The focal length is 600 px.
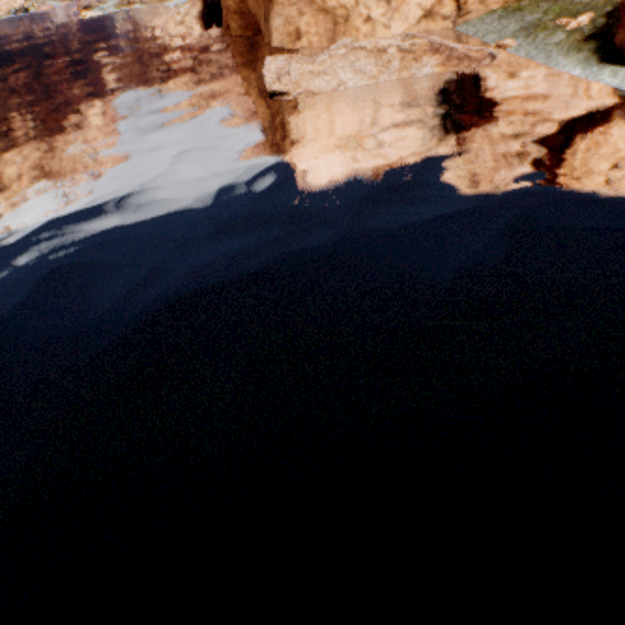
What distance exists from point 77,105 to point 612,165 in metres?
31.2

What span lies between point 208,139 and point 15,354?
1521 centimetres

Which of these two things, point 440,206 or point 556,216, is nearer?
point 556,216

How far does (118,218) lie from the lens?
67.9 ft

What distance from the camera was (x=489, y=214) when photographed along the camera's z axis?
17.3 meters

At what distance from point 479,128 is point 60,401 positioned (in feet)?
59.7

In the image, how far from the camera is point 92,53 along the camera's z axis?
177 ft

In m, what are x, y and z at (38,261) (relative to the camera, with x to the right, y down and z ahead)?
(-8.67, -1.73, 18.76)

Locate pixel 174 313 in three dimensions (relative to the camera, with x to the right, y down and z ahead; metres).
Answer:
(-3.47, -0.09, 15.30)

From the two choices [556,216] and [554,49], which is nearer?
[556,216]

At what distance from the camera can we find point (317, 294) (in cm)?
1514

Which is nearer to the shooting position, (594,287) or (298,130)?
(594,287)

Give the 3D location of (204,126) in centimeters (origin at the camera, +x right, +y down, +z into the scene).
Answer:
(-535, -938, 2861)

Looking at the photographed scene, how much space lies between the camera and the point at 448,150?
71.2 feet

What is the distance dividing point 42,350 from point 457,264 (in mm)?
10495

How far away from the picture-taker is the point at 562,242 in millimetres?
15609

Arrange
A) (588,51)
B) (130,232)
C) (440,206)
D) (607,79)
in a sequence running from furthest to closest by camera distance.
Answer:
1. (588,51)
2. (607,79)
3. (130,232)
4. (440,206)

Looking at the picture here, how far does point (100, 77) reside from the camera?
43116 millimetres

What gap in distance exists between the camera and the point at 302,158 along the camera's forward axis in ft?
75.4

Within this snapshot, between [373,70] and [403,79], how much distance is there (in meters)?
1.71

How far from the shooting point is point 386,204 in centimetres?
1876

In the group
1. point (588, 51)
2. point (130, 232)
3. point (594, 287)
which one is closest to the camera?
point (594, 287)

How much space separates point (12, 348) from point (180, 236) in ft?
19.7
